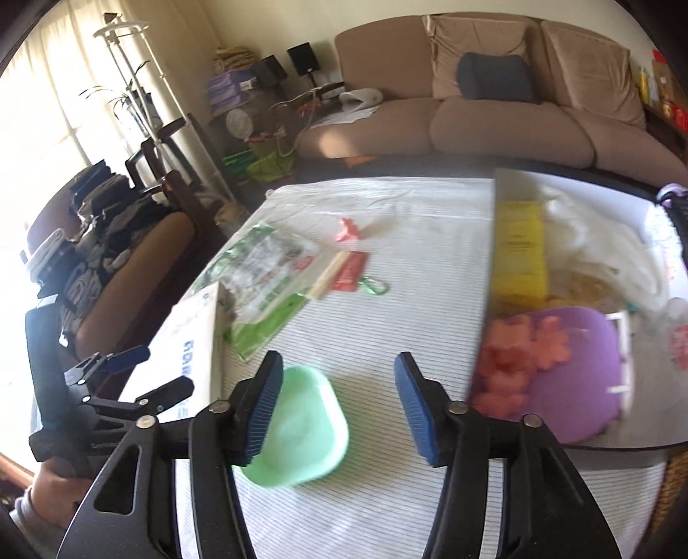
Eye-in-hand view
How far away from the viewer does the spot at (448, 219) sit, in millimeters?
About 396 mm.

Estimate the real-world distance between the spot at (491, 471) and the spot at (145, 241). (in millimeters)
About 1134 mm.

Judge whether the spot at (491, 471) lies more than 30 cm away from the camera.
No.

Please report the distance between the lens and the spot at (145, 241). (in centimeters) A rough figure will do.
About 81 cm.

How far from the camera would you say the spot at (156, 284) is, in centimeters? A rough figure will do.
About 80 cm.

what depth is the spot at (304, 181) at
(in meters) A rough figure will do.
About 1.27 m.

